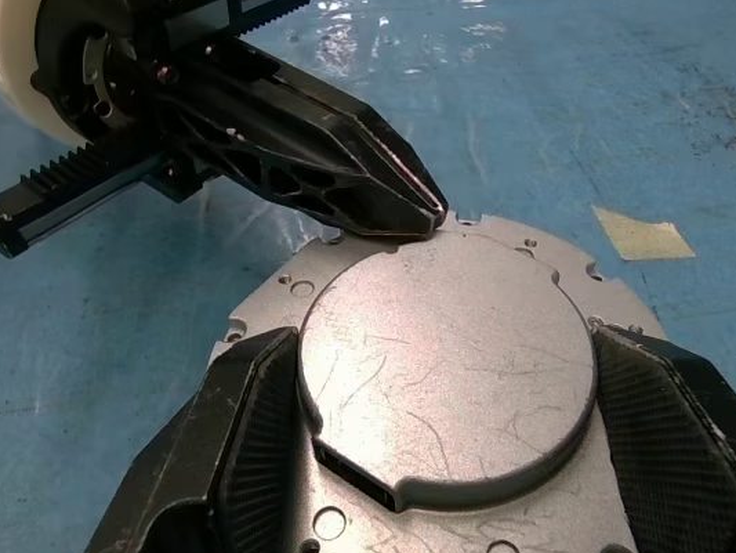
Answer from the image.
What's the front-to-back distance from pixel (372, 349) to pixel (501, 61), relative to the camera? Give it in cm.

18.7cm

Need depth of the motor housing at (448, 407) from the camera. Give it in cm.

9.0cm

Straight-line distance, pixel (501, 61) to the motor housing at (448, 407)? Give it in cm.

24.4cm

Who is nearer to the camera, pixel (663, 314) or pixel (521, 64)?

pixel (663, 314)

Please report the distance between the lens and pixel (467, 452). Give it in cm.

8.4cm

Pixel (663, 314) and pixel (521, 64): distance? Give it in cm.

17.3cm

